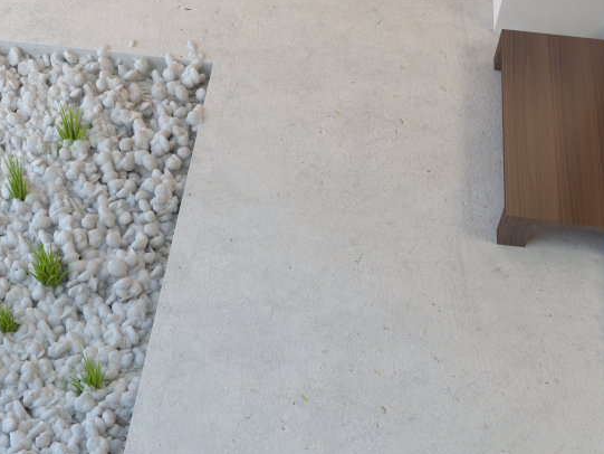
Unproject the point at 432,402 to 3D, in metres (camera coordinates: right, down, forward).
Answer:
(0.28, 0.38, 2.12)

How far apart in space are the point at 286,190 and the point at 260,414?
26.1 inches

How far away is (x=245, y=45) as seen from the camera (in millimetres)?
2890

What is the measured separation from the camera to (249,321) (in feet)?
7.33

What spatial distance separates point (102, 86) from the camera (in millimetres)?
2731

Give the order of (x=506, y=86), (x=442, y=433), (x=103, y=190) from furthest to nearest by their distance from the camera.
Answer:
(x=506, y=86), (x=103, y=190), (x=442, y=433)

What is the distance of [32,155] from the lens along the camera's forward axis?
2.55m

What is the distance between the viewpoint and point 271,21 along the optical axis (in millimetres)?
2965

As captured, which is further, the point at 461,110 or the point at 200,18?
the point at 200,18

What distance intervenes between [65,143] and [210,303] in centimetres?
63

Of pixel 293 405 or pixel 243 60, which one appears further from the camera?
pixel 243 60

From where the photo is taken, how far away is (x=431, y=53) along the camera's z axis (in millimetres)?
2914

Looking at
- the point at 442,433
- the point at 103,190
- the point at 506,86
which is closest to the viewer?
the point at 442,433

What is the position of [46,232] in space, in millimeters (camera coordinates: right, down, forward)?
(-620, 12, 2400)

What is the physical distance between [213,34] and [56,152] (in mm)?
617

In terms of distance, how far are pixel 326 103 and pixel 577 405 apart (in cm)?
108

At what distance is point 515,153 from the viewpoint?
2.51 m

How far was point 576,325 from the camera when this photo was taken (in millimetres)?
2284

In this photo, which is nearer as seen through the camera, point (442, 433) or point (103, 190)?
point (442, 433)

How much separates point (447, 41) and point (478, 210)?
0.66 metres

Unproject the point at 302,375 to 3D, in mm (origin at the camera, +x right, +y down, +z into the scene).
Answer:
(0, 323, 2144)

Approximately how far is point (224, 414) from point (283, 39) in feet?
4.13

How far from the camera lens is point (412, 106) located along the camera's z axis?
9.04 feet
